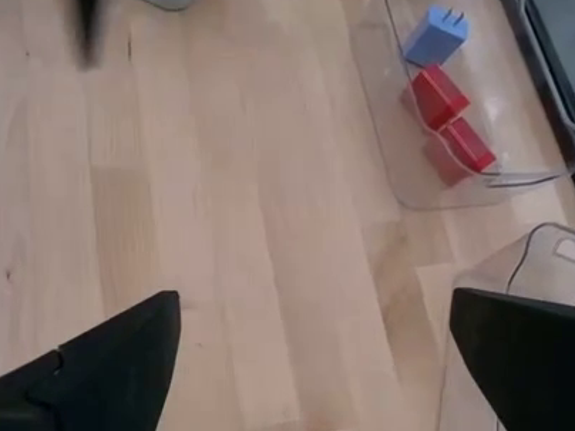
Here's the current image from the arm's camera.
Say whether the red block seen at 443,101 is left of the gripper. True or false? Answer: false
